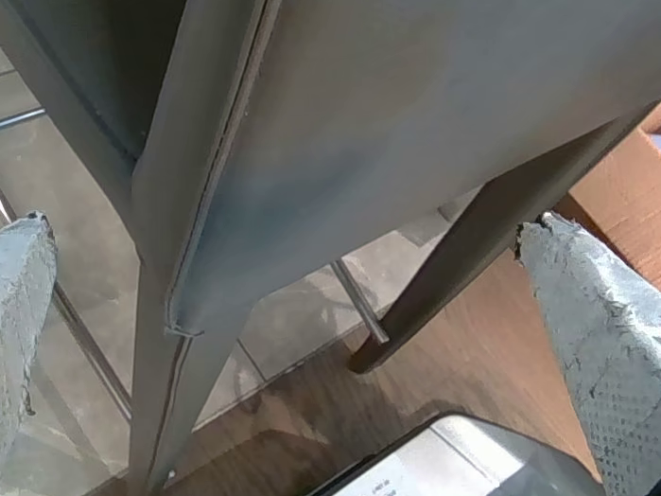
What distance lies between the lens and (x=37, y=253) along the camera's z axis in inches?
4.32

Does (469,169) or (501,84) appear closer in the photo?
(501,84)

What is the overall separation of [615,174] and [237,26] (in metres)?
0.930

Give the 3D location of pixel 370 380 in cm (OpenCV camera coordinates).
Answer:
(5.0, 18.4, 86.0)

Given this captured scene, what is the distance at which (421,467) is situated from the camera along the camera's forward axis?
55.6 centimetres

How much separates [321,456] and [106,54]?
2.122 ft

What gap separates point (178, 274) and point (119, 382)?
0.583 meters

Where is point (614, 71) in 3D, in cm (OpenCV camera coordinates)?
(11.7, -7.4, 28.1)

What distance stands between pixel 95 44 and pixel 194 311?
116mm

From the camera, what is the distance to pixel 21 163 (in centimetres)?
81.7

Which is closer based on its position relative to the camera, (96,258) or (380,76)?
(380,76)

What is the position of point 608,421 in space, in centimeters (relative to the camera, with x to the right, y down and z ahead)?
(4.6, 2.9, 11.0)

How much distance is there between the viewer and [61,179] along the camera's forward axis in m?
0.828

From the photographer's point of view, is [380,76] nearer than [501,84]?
Yes

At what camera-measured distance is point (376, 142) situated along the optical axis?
0.192 meters

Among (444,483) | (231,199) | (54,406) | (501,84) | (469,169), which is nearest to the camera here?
(231,199)

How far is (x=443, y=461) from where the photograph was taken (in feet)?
1.856

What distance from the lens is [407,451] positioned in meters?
0.561

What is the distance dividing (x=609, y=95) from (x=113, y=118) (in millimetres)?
232

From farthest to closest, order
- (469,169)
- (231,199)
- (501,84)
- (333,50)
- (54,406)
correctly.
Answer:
1. (54,406)
2. (469,169)
3. (501,84)
4. (231,199)
5. (333,50)

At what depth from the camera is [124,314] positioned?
77.2 centimetres

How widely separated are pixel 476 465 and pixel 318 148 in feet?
1.579

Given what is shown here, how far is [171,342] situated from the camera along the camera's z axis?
0.249m
